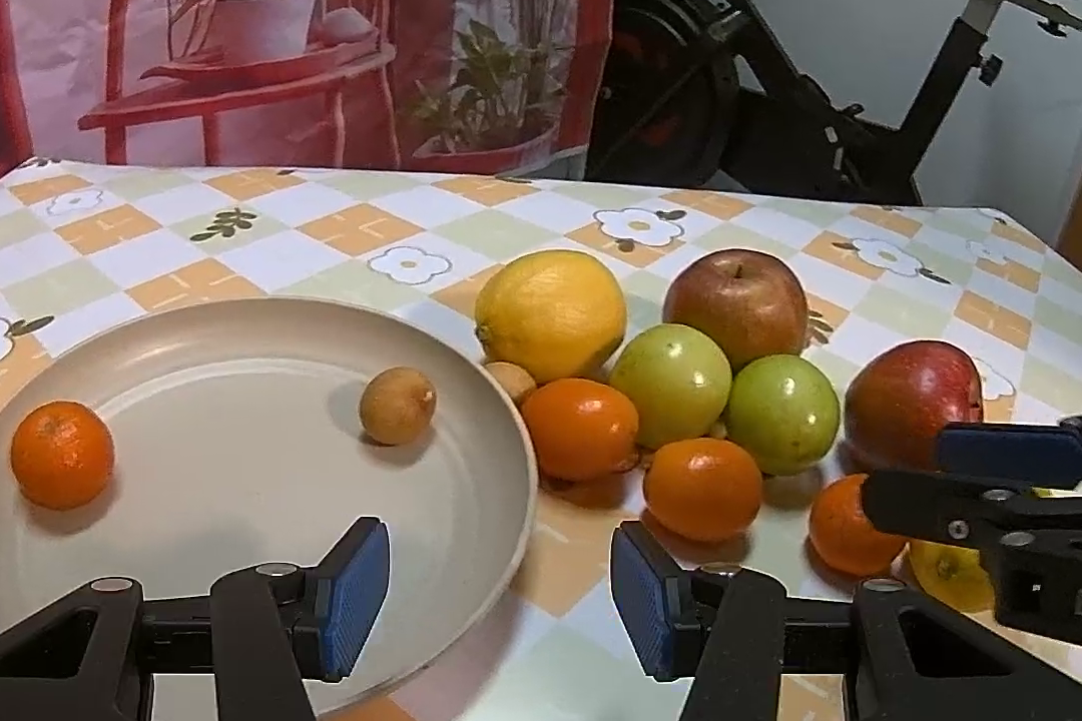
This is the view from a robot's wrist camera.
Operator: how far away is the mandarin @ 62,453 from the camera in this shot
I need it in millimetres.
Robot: Measured from the camera, the mandarin @ 62,453 is 214 millimetres away.
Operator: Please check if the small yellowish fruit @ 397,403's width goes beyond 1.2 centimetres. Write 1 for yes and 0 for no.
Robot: 1
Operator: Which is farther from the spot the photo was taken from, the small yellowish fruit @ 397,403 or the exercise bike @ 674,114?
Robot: Looking at the small yellowish fruit @ 397,403 and the exercise bike @ 674,114, the one further back is the exercise bike.
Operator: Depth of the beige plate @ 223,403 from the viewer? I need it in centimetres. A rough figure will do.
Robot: The distance between the lens and the beige plate @ 223,403 is 28 centimetres.
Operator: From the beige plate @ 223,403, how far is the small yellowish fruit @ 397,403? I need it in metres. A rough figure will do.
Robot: A string stretched from the beige plate @ 223,403 to the small yellowish fruit @ 397,403 would measure 0.07 metres.
